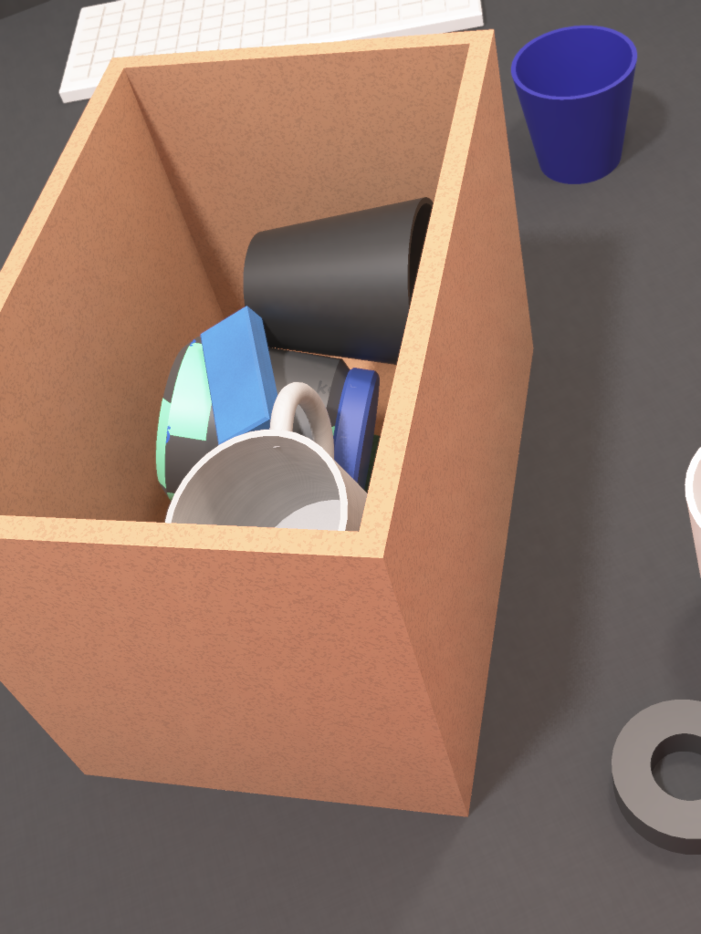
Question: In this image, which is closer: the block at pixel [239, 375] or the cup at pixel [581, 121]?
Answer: block

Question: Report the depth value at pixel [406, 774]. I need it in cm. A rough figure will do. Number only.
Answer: 53

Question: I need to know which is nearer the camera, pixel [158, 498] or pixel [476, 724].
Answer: pixel [476, 724]

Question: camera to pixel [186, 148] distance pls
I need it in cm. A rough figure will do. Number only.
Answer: 65

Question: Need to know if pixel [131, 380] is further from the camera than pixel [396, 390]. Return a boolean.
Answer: true

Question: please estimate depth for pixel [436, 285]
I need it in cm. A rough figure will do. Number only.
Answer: 47

